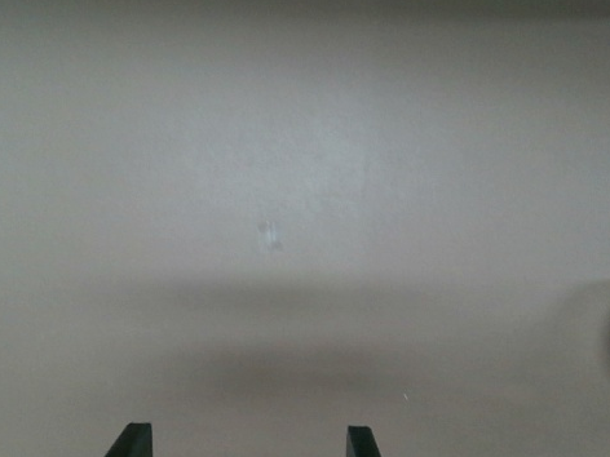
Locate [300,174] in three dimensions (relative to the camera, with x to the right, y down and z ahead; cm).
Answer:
(-0.5, -5.2, 49.3)

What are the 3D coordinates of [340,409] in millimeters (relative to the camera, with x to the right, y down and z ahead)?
(36, 185, 501)

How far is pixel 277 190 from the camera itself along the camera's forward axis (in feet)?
1.617

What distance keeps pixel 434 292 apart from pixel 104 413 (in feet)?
1.181

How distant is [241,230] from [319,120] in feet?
0.430

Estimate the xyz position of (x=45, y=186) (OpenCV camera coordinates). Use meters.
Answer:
(-0.259, -0.042, 0.489)

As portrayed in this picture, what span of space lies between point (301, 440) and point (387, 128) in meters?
0.325

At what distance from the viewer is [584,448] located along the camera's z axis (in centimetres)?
50.6

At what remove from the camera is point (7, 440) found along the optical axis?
19.55 inches

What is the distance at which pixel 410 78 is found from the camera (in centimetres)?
49.2

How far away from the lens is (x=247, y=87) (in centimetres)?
48.9

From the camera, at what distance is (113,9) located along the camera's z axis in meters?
0.485

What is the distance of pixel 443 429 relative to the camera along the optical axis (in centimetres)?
50.3

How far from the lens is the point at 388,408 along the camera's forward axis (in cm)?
50.2

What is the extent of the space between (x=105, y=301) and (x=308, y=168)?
24.3 centimetres

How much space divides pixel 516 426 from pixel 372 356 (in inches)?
6.40

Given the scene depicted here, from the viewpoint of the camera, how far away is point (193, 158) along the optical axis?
49.0 centimetres

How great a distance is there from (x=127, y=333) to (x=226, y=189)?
0.178 metres
